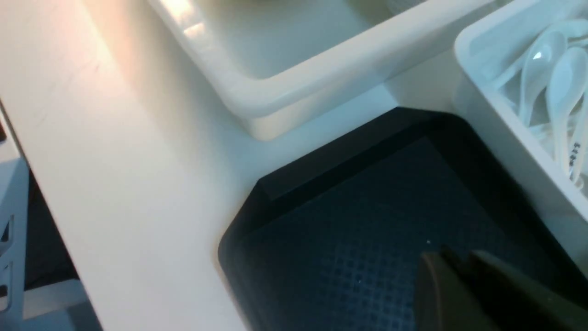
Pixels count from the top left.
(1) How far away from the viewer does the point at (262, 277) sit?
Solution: It's 39.6 cm away.
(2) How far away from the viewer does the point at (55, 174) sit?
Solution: It's 42.5 cm away.
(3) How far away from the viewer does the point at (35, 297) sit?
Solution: It's 65.9 cm away.
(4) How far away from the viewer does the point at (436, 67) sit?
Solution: It's 49.4 cm away.
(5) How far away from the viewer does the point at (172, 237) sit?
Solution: It's 40.8 cm away.
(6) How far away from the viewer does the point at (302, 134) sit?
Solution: It's 45.5 cm away.
